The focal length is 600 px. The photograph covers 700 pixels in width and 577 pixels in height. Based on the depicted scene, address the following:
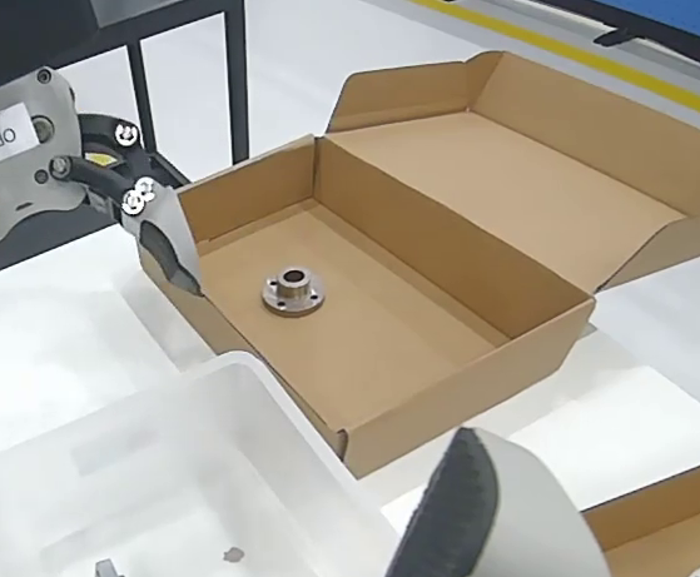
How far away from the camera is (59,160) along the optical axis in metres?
0.254

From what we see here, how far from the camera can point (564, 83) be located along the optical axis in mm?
693

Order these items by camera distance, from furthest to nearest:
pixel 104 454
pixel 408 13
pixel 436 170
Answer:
pixel 408 13, pixel 436 170, pixel 104 454

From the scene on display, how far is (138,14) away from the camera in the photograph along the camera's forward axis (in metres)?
0.696

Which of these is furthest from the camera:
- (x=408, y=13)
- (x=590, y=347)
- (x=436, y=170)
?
(x=408, y=13)

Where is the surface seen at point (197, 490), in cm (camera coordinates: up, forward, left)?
(-14.1, 39.4, 10.1)

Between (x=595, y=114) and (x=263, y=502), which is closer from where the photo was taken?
(x=263, y=502)

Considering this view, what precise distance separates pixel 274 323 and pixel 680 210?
1.198ft

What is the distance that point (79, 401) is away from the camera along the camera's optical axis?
0.440 metres

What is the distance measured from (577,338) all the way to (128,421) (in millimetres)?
327

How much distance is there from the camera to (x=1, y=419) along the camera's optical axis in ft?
1.376

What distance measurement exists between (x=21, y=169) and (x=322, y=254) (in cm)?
36.5

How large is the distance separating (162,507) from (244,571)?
7.3 centimetres

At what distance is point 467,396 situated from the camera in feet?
1.435

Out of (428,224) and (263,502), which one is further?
(428,224)

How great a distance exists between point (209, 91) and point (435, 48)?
78.2 centimetres

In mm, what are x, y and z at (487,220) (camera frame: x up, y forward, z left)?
(48, 539, -104)

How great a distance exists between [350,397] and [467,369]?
0.094m

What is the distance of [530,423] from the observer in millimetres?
464

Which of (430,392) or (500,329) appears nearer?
(430,392)

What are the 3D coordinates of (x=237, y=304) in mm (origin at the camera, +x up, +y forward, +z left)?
(-16, 535, 98)

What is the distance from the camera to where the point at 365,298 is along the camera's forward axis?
21.68 inches

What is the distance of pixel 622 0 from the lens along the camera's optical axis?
7.209 ft
